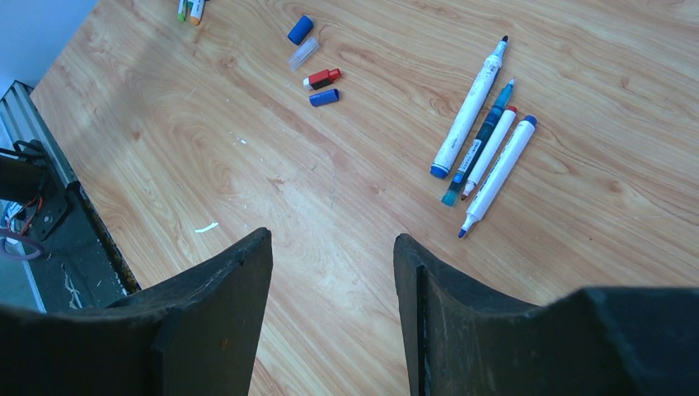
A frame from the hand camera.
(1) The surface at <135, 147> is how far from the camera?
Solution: The distance from the camera to the surface at <135, 147> is 490mm.
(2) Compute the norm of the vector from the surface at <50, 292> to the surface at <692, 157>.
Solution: From the surface at <50, 292> to the surface at <692, 157> it is 696mm.
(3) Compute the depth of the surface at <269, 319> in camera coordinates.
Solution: The surface at <269, 319> has a depth from the camera of 335mm.
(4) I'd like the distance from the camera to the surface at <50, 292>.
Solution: Seen from the camera, the surface at <50, 292> lies at a depth of 474mm.
